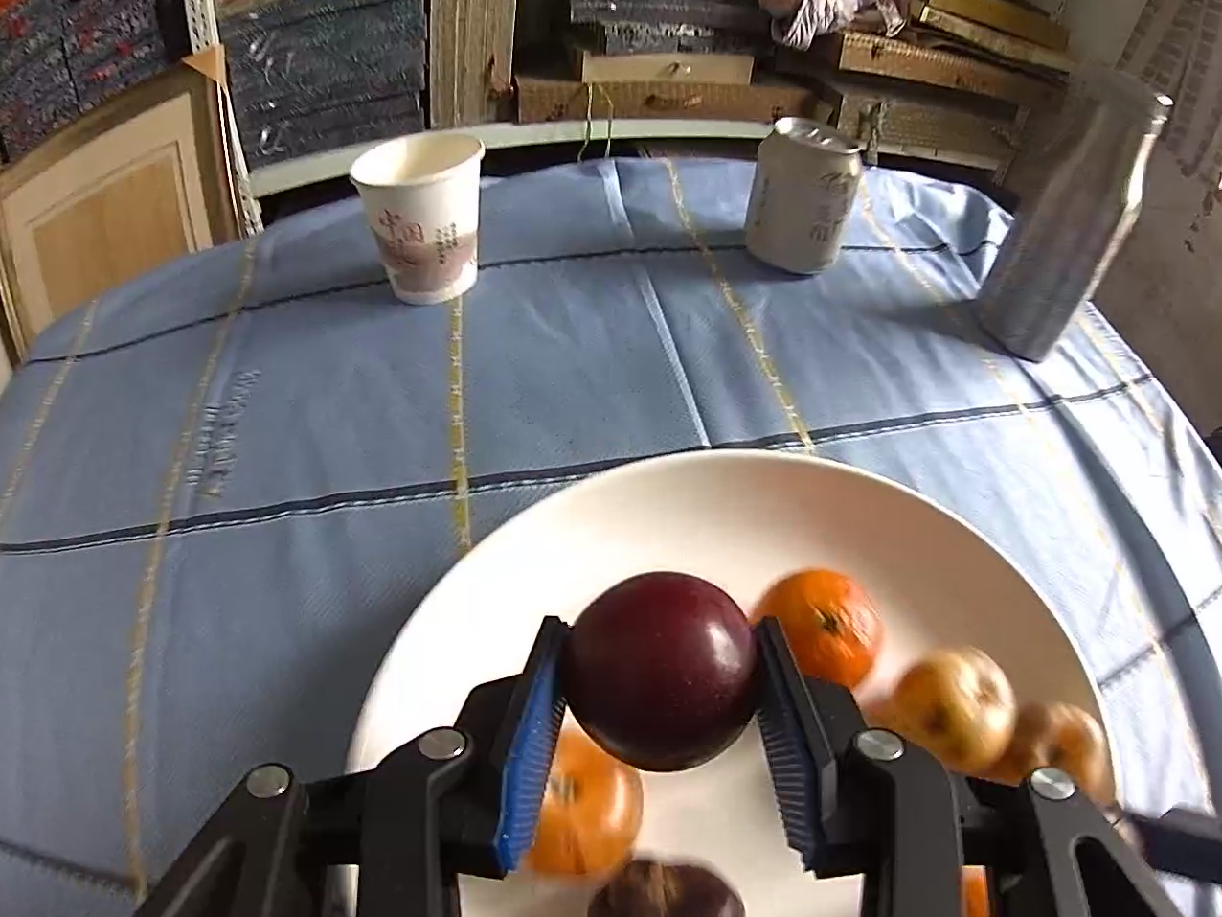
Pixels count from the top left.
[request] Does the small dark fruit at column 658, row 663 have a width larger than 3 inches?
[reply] no
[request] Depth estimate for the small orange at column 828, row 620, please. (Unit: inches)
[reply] 7 inches
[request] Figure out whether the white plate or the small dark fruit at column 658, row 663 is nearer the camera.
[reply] the small dark fruit
